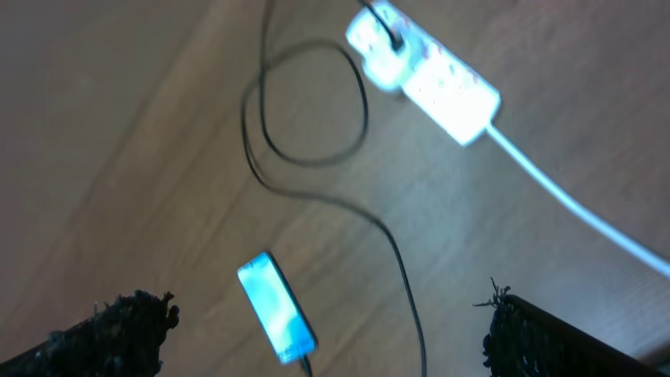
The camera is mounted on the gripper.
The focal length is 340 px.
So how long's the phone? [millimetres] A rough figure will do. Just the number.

163

